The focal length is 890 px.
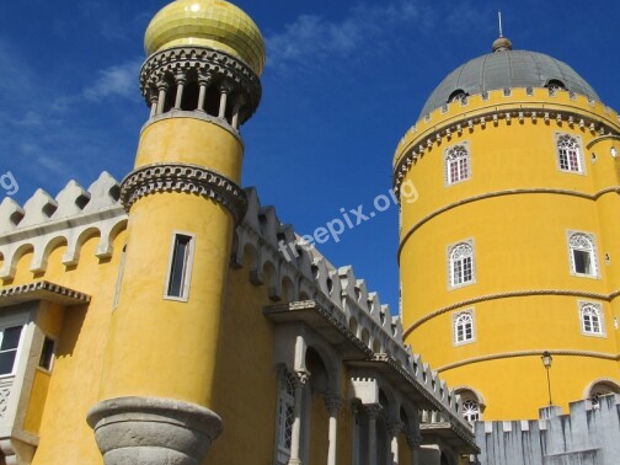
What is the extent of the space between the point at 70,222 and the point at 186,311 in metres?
3.40

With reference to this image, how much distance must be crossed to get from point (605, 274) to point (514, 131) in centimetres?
660

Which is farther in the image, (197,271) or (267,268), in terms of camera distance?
(267,268)

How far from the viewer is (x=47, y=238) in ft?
50.8

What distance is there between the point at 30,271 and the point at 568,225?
2239 cm

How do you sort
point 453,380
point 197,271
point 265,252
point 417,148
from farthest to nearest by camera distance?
point 417,148, point 453,380, point 265,252, point 197,271

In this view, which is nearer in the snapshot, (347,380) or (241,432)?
(241,432)

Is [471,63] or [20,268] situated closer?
[20,268]

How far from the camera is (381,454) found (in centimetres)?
1901

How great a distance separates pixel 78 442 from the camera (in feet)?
42.8

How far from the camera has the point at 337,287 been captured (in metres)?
18.9

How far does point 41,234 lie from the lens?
51.2 feet

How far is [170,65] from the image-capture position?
15.1 meters

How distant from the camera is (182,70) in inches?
594

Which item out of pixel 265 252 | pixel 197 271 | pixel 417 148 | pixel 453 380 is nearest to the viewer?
pixel 197 271

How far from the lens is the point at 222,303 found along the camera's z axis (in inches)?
537

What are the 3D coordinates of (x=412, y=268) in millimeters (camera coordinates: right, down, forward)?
(4155, 1466, 35892)

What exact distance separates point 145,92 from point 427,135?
2235cm

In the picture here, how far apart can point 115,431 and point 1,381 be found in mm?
2792

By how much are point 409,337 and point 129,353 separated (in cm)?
2327

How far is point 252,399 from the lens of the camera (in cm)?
1470

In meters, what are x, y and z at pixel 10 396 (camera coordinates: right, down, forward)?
(-4.42, 2.44, 13.51)

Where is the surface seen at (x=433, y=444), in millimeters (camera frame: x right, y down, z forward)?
(3038, 5220, 21680)
